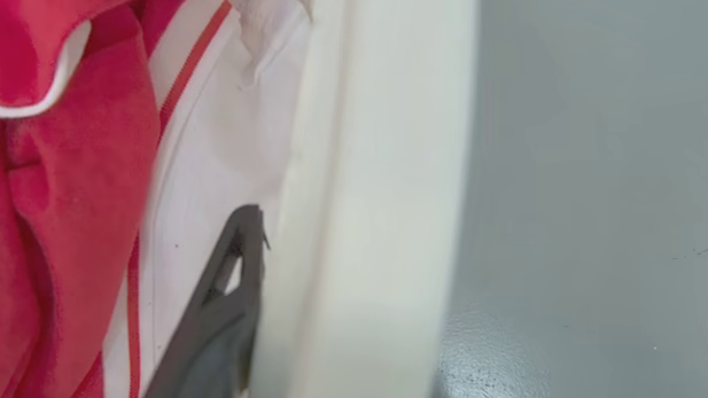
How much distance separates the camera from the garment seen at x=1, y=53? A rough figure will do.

11 centimeters.

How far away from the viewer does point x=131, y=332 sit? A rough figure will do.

17 centimeters.

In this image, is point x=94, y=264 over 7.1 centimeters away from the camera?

Yep.

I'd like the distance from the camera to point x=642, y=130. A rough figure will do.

19 centimeters.

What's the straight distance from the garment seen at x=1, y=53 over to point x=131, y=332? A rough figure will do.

9 centimeters.

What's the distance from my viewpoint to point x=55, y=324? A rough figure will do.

15 centimeters.

